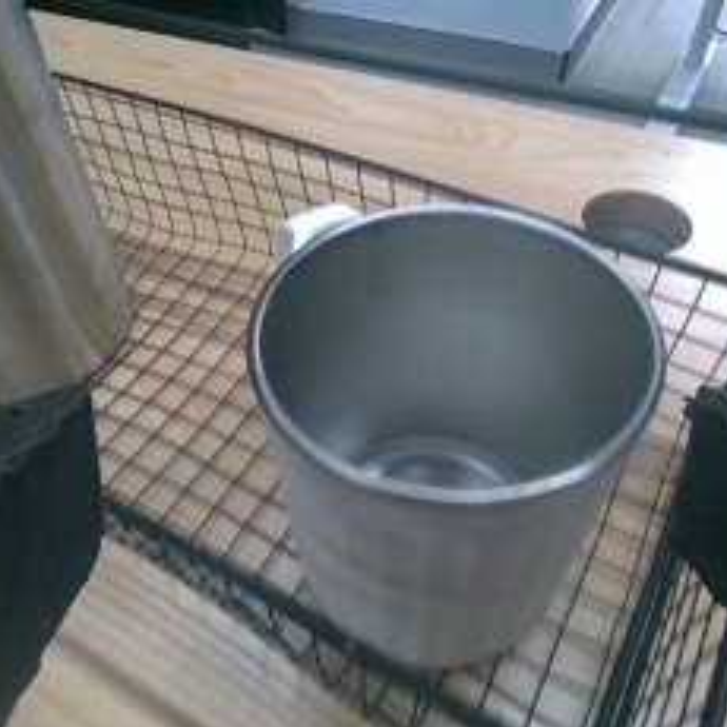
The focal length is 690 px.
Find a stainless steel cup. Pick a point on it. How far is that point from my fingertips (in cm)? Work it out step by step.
Where the fingertips would meet: at (381, 418), depth ≈ 11.2 cm
Stainless steel cup: at (456, 349), depth ≈ 20.6 cm
Forward = object depth - fingertip depth = 20.6 - 11.2 = 9.4 cm
Right of the fingertips ≈ 3.0 cm
Down from the fingertips ≈ -1.5 cm
Distance = √(forward² + right² + down²) = √(9.4² + 3.0² + (-1.5)²) = 10.0 cm
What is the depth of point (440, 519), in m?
0.128
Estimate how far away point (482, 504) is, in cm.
12.4
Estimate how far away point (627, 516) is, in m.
0.229
